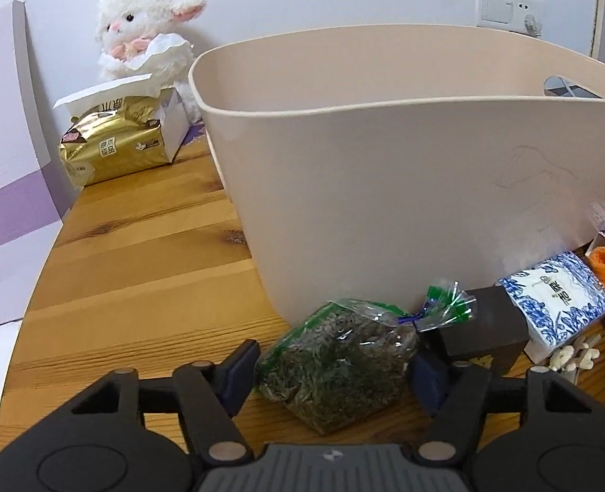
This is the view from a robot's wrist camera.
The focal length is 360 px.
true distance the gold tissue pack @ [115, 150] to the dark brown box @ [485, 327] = 0.362 m
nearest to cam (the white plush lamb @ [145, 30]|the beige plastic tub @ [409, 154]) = the beige plastic tub
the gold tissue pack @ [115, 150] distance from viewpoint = 0.328 m
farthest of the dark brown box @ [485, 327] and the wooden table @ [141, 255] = the wooden table
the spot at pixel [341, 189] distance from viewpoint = 0.102 m
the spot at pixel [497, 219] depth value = 0.126 m
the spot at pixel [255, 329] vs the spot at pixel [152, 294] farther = the spot at pixel [152, 294]
